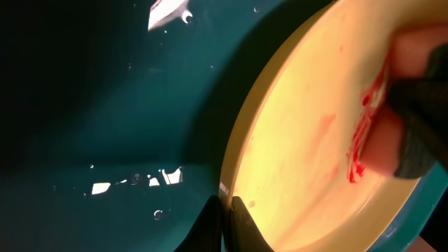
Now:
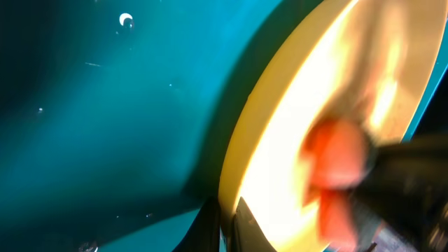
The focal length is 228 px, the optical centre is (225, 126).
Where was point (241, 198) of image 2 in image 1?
moved
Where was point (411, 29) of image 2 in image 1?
hidden
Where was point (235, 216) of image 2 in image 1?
on the gripper
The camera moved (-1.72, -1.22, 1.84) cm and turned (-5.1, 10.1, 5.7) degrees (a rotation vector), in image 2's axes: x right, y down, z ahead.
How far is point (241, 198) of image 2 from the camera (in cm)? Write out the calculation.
Same point in image 1: it moved, so can't triangulate
Depth ≈ 8.5 cm
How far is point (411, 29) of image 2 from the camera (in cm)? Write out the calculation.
Same point in image 1: hidden, so can't triangulate
Depth ≈ 14.3 cm
